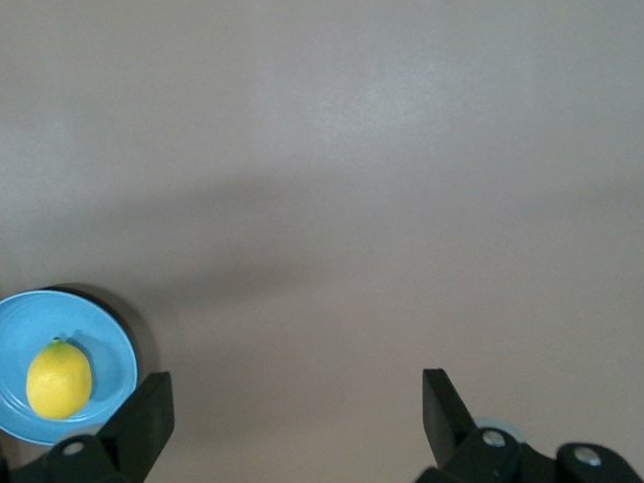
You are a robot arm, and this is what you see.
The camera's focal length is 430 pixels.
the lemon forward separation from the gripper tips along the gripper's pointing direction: 28.8 cm
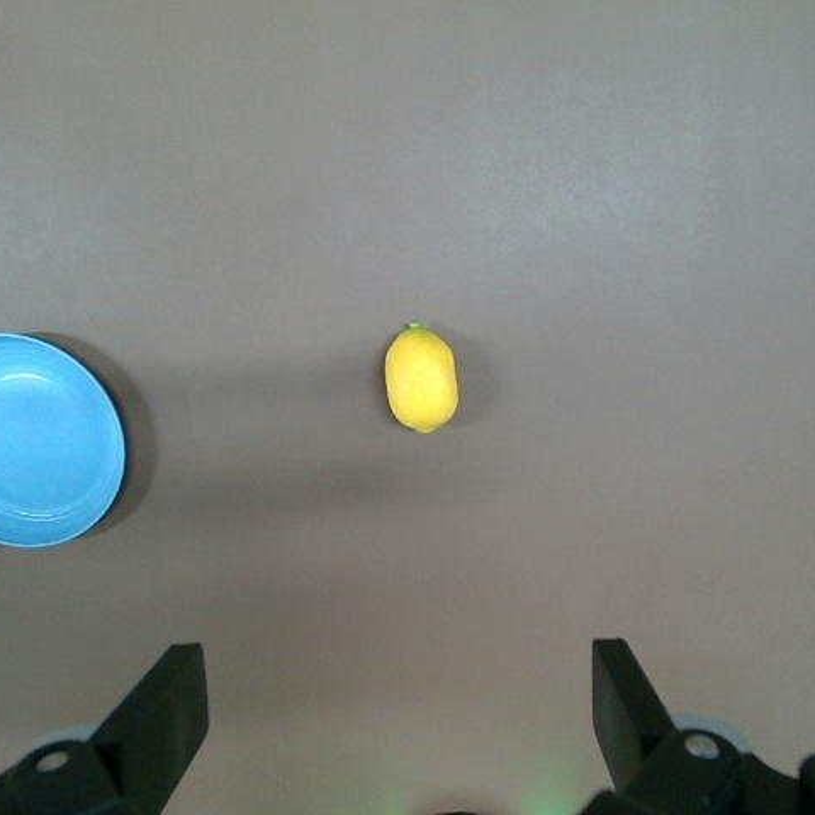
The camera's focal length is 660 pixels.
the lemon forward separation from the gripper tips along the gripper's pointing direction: 38.1 cm
